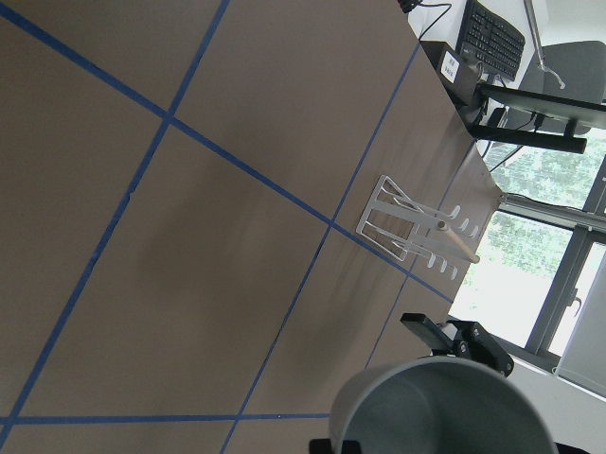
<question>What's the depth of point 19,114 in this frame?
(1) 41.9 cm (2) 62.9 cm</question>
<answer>1</answer>
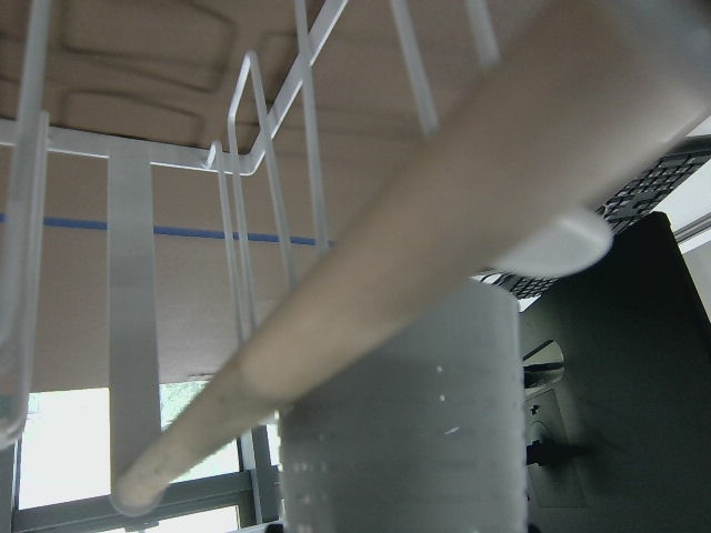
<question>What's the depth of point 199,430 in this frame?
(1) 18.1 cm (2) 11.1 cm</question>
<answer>2</answer>
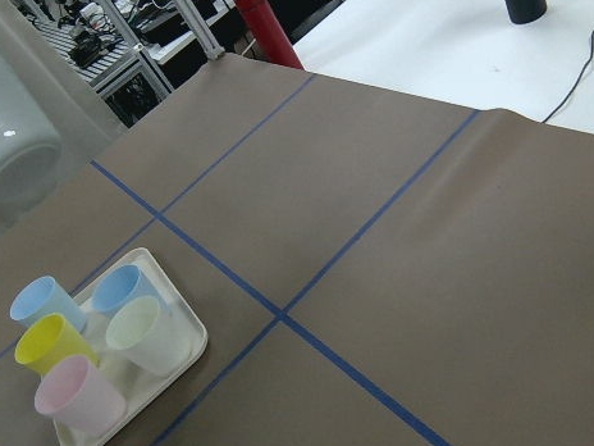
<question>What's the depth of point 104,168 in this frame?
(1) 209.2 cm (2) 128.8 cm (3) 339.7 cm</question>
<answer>2</answer>
